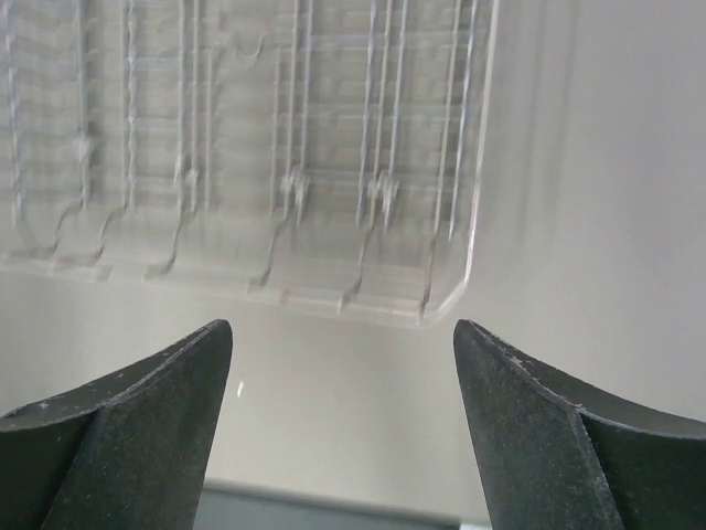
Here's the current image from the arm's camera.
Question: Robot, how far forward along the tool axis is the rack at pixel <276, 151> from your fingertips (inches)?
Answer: ~11 in

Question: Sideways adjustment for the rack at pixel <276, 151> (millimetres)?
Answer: 68 mm left

